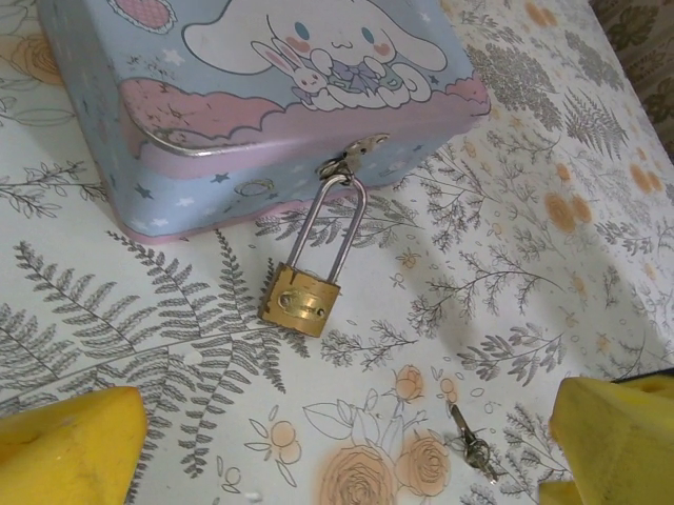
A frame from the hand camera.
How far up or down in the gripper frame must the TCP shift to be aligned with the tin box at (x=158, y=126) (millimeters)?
up: 55 mm

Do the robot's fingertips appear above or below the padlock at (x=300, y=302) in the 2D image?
below

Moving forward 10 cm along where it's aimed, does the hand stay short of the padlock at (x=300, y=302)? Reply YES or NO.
NO

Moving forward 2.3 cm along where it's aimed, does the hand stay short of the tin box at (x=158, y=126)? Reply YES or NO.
YES

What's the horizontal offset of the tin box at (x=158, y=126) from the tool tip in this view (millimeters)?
left: 51 mm

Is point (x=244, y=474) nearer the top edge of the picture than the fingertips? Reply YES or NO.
NO

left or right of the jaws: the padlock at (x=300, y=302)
left

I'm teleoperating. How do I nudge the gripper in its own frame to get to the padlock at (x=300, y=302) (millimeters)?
left: 19 mm / down: 24 mm / forward: 80 mm

